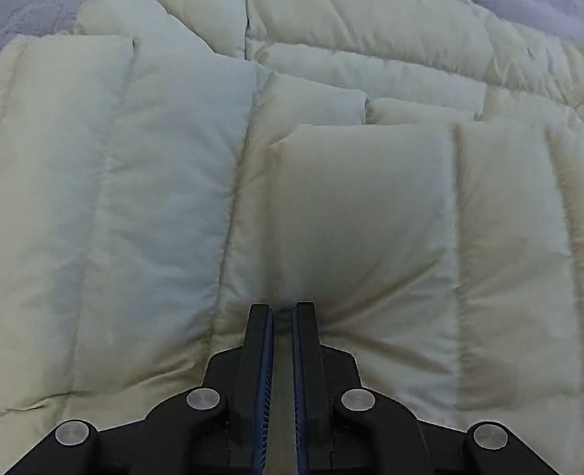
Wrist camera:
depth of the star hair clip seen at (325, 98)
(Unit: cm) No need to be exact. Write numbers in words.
No star hair clip visible
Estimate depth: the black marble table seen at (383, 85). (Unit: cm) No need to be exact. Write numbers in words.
No black marble table visible
Depth reading at the cream puffer jacket seen at (418, 185)? (Unit: cm) No need to be exact. Write numbers in words.
Twelve centimetres
